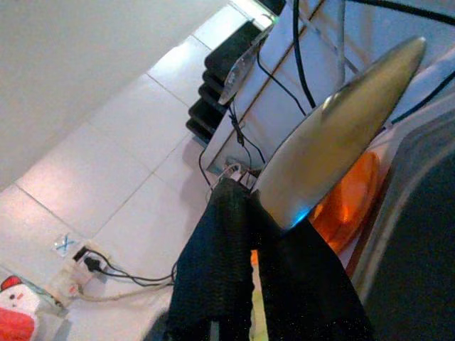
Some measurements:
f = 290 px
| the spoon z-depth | 65 millimeters |
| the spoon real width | 15 millimeters |
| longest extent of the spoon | 55 millimeters |
